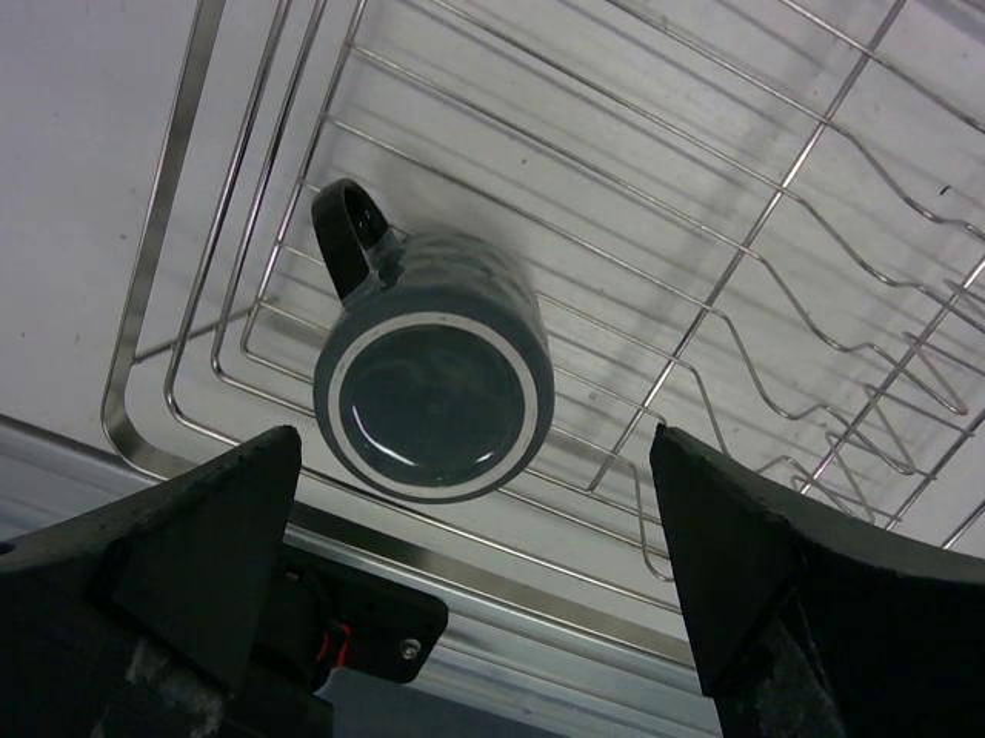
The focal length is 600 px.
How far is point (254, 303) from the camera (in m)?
0.304
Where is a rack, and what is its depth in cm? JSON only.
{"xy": [754, 275], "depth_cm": 30.6}
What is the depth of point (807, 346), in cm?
32.1
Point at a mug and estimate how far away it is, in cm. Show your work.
Location: (436, 375)
Edge pixels: (327, 341), (546, 338)
Size in the image = √((546 - 327)² + (341 - 338)²) = 219 px
Actual size ≈ 7.3 cm
Depth = focal length · actual size / size in the image = 600 · 7.3 / 219 = 20.0 cm
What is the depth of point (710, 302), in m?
0.311
